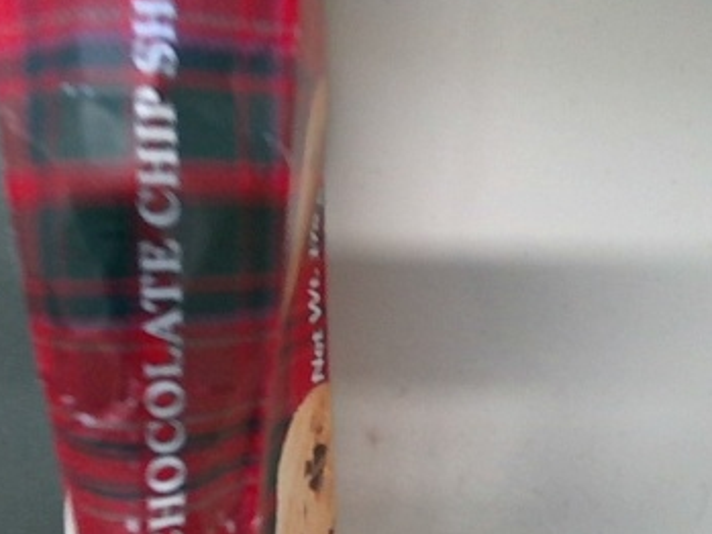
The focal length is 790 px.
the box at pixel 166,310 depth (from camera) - 2.7 inches
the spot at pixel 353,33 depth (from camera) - 7.1 inches
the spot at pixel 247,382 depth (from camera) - 3.2 inches
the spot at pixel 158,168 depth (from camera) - 2.6 inches
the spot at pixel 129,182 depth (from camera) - 2.5 inches
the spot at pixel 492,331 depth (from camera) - 7.4 inches
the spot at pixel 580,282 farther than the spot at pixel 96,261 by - 4.8 inches
